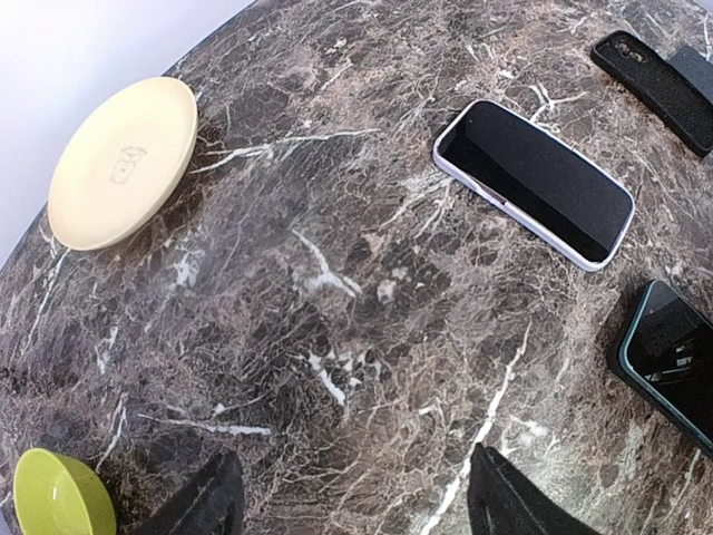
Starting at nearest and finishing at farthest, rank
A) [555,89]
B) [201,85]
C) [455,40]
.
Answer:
[555,89], [455,40], [201,85]

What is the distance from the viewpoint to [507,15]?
31.6cm

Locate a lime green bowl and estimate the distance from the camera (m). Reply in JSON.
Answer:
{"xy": [56, 496], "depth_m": 0.230}

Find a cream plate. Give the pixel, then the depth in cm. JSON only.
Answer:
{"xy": [121, 162], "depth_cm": 34.0}

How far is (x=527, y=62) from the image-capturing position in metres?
0.292

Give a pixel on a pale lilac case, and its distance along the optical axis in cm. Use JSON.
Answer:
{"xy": [527, 222], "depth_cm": 23.9}

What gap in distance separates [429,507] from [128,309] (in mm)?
278

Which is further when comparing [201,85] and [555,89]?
[201,85]

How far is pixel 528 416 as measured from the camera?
21.0 centimetres

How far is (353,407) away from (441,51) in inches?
12.33

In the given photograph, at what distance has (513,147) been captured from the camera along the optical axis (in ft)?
0.833

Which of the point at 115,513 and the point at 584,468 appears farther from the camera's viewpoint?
the point at 115,513

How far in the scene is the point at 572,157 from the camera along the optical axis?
242 mm

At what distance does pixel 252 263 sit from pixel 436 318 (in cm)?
13.8

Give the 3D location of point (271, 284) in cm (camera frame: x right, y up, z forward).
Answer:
(-5.5, -1.1, 27.0)

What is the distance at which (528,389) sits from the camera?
215mm

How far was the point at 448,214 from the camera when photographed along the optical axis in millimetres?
261

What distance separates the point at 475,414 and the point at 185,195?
11.30 inches

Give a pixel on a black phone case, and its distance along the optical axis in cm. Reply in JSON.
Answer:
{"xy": [651, 69], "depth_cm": 25.8}

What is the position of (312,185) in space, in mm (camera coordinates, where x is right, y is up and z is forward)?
(-27, 65, 290)

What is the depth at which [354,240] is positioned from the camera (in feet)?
0.880
